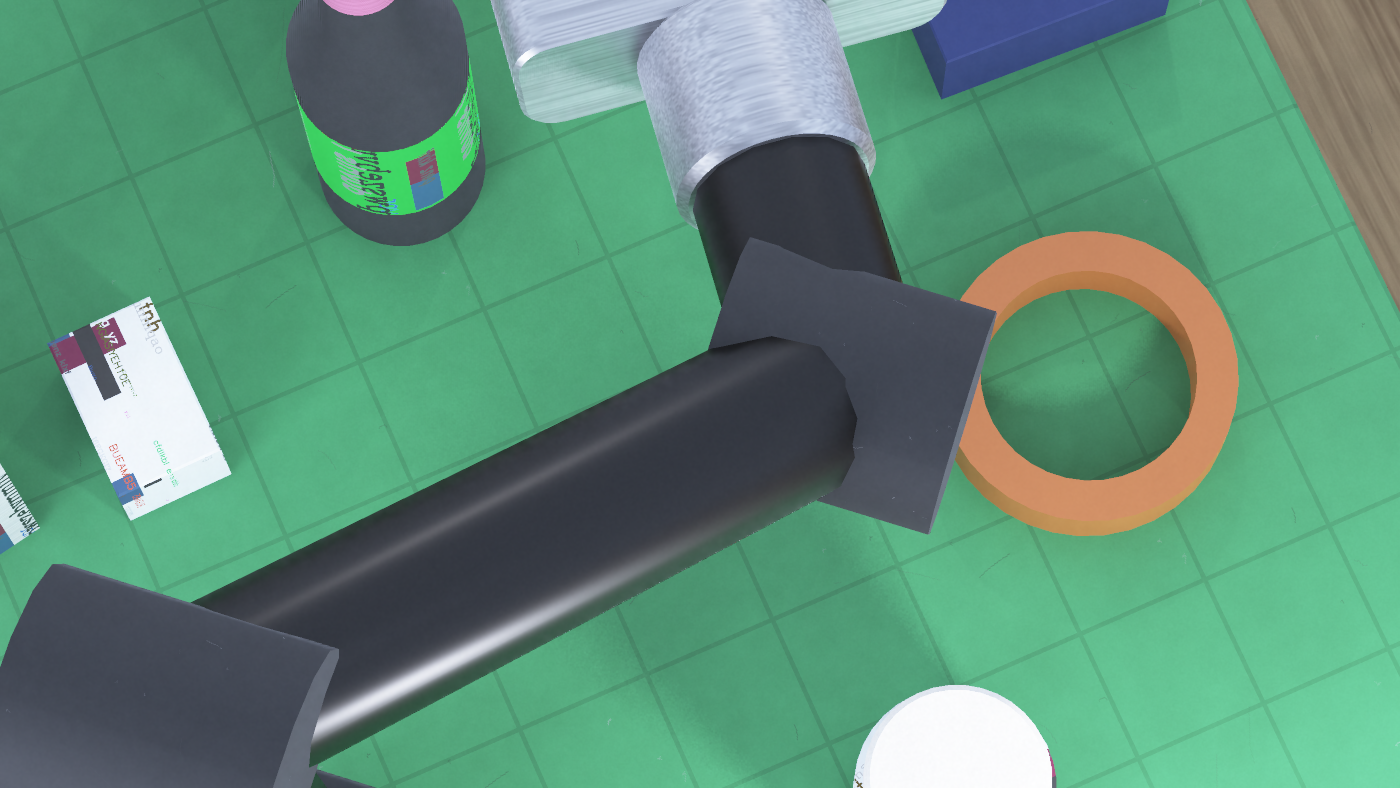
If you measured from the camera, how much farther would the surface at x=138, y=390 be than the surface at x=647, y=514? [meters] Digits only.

0.38

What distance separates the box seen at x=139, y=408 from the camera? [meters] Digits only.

1.72

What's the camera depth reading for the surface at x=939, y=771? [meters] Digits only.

1.62

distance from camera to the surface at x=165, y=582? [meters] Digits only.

1.74

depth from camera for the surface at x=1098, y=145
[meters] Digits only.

1.78

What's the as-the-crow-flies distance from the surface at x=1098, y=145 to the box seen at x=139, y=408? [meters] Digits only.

0.36

